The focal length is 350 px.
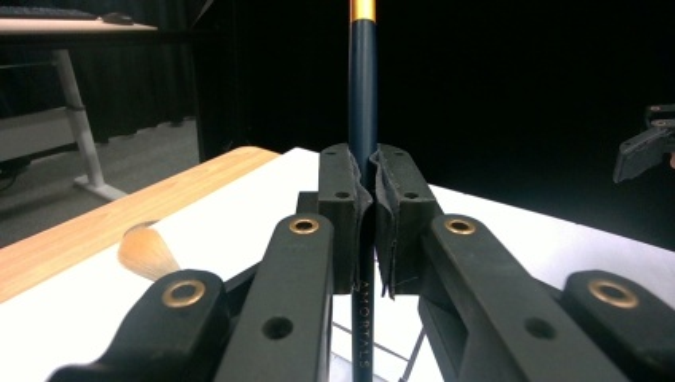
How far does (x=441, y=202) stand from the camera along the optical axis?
42.1cm

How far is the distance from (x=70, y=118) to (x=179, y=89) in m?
1.012

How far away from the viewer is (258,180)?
0.438 meters

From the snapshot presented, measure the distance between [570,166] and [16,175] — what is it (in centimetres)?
220.9

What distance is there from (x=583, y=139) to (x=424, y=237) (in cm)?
65.0

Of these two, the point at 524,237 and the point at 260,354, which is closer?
the point at 260,354

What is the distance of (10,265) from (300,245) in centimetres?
35.1

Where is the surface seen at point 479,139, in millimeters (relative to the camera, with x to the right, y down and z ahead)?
(280, -102, 678)

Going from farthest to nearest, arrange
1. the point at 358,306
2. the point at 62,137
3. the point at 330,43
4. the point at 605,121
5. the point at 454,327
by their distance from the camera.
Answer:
the point at 62,137 → the point at 330,43 → the point at 605,121 → the point at 358,306 → the point at 454,327

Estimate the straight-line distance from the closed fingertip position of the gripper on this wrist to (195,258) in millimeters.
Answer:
233

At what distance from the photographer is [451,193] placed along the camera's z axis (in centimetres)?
44.8

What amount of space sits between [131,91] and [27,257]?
2.101 metres

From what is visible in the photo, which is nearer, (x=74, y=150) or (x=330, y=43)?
(x=330, y=43)

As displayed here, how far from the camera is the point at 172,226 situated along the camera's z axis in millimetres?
332

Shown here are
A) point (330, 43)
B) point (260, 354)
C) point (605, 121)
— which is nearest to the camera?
point (260, 354)

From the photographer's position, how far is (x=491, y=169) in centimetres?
68.4

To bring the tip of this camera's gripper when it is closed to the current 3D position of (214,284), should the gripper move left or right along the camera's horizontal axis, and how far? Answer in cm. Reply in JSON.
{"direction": "left", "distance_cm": 3.2}

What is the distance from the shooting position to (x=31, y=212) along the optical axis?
141.2cm

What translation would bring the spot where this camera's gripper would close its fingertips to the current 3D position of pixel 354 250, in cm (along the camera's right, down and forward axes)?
(-0.6, 1.3, -2.7)

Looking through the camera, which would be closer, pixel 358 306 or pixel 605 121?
pixel 358 306

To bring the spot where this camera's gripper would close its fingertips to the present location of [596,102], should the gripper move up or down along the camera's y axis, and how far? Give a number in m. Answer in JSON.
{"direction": "up", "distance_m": 0.146}

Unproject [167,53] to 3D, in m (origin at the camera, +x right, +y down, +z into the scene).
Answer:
(-1.068, -0.868, 2.163)

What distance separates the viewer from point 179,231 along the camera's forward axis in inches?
12.83

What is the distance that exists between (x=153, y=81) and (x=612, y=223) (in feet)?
7.762

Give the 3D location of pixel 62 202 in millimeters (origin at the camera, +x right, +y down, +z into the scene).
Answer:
(-1194, 52, 1489)

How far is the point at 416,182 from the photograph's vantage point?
0.088 m

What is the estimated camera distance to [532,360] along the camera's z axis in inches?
1.75
